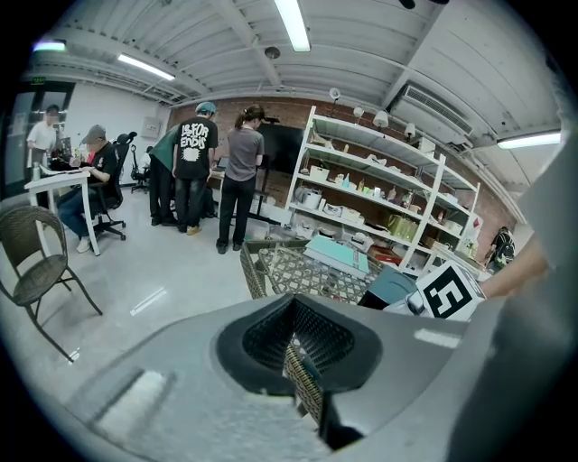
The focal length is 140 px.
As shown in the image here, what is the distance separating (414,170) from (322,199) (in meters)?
1.823

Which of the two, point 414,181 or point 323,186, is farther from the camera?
point 323,186

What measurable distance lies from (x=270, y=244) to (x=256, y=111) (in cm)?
128.4

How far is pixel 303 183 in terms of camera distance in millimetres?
2324

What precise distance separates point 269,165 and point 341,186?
1.104 metres

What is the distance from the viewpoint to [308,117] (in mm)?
2030

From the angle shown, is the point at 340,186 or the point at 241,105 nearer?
the point at 340,186

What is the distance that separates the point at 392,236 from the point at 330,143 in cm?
153.0

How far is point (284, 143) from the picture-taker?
182.3 centimetres

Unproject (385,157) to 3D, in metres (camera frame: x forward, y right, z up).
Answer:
(1.903, 1.592, 1.201)

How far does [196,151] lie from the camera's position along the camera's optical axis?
3.926 ft

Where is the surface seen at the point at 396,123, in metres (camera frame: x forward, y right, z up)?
(1.675, 1.826, 1.835)

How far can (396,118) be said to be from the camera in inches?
60.93

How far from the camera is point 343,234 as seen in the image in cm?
173.6

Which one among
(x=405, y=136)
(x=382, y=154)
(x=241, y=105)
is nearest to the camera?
(x=405, y=136)

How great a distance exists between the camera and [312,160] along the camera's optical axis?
86.34 inches

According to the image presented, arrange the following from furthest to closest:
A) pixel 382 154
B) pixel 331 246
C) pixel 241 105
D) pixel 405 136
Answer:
pixel 241 105, pixel 382 154, pixel 405 136, pixel 331 246

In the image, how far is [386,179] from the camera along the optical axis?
76.66 inches

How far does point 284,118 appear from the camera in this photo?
2.116m

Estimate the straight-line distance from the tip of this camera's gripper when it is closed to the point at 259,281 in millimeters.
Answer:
246

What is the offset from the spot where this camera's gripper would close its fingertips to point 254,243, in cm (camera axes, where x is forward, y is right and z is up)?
(39.2, -14.8, -0.4)

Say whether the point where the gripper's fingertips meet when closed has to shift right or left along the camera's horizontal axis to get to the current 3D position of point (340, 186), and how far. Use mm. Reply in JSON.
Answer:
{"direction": "right", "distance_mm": 630}

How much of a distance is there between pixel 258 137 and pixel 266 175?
3.276 feet

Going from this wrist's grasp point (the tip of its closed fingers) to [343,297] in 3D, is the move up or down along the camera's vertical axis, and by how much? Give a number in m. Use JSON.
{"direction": "down", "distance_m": 0.152}

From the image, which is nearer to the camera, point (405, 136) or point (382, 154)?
point (405, 136)

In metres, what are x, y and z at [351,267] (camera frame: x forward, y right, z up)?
(0.450, 0.213, -0.140)

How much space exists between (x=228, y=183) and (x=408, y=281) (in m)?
1.521
